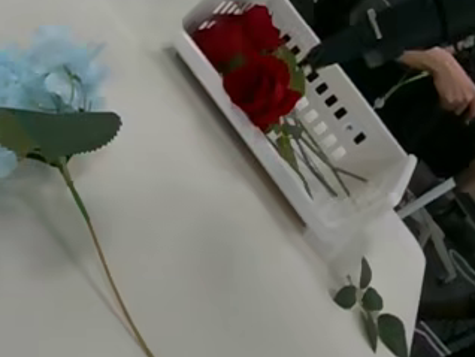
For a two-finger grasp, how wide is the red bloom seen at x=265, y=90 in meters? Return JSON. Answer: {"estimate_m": 0.074}
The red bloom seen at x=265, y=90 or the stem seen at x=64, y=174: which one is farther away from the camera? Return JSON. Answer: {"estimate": "red bloom"}
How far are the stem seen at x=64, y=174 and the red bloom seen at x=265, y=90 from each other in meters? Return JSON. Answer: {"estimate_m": 0.341}
